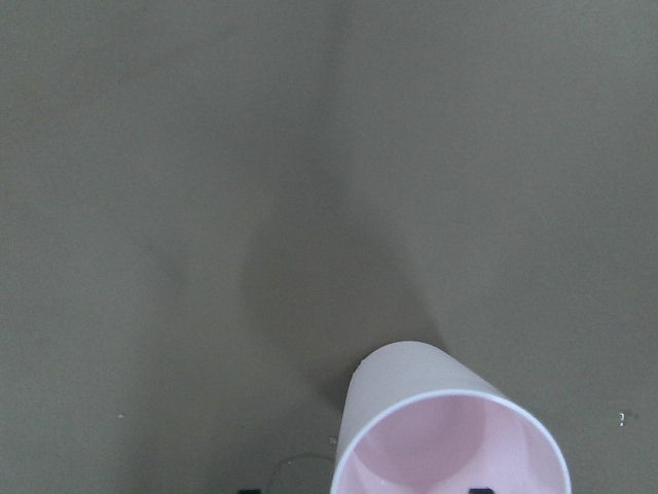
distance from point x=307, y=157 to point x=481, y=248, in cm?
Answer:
9.2
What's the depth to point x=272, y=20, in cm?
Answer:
21.2
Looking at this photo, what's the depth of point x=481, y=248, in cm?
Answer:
22.5
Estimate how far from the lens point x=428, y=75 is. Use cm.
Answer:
21.5
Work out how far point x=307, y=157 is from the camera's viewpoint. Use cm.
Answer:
21.9
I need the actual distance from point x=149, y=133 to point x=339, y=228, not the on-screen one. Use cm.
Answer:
9.7
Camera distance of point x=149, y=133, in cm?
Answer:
21.8
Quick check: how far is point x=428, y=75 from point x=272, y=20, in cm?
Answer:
7.3
